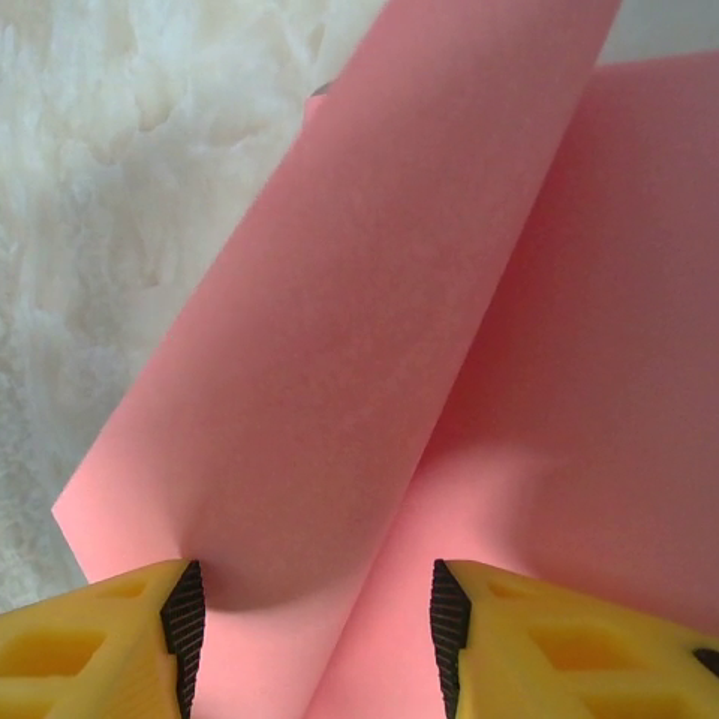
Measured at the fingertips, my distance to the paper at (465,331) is 0.05m.
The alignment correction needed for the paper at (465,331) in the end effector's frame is 0.02m right and 0.04m up.
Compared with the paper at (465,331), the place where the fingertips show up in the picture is lower.
